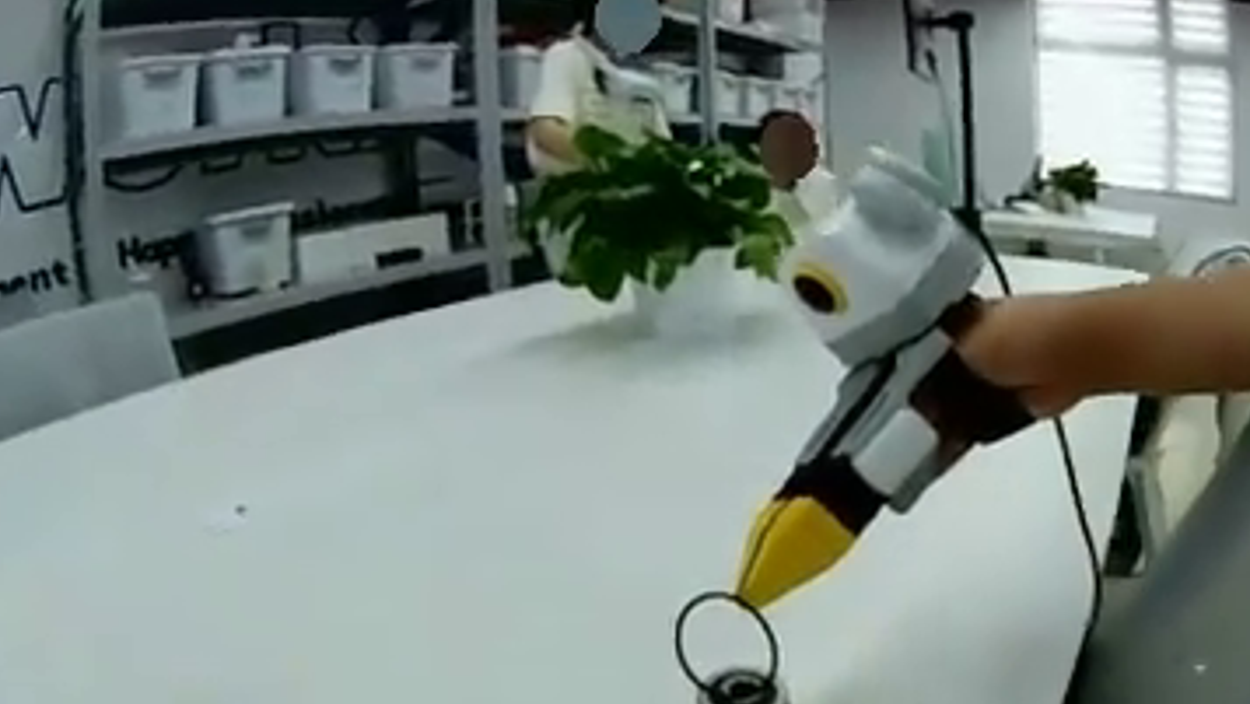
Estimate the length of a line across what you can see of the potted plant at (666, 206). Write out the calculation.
True size ≈ 20.9 cm
Endpoints: (628, 289), (694, 149)
Apparent size = √((694 - 628)² + (289 - 149)²) = 155 px
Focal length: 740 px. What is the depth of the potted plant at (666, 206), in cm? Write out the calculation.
Distance = focal length × true size / apparent size = 740 × 20.9 / 155 = 99.8 cm
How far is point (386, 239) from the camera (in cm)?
251.6
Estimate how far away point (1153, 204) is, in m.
4.81
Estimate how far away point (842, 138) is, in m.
5.85
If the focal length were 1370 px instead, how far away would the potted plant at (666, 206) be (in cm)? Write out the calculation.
Distance = focal length × true size / apparent size = 1370 × 20.9 / 155 = 184.7 cm
